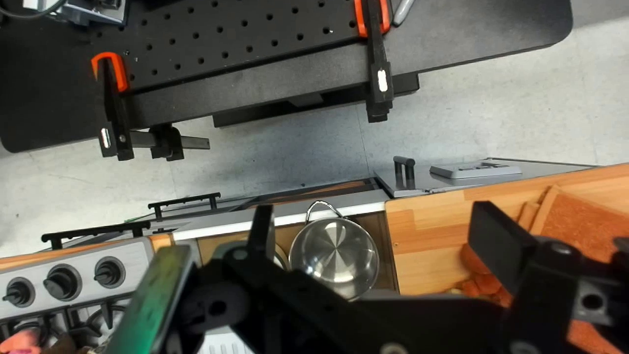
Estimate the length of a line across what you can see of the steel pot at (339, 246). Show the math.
Physical span: about 12.9 cm
Edges: (300, 230), (378, 274)
Span in the image = sqrt((378 - 300)^2 + (274 - 230)^2) = 90 px
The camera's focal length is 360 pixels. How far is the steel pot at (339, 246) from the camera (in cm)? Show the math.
Depth = focal length * physical span / span in the image = 360 * 12.9 / 90 = 51.6 cm
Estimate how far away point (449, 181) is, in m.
0.584
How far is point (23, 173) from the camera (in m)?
1.233
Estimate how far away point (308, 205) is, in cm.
57.7
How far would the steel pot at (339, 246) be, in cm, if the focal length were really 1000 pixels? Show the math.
Depth = focal length * physical span / span in the image = 1000 * 12.9 / 90 = 143.3 cm
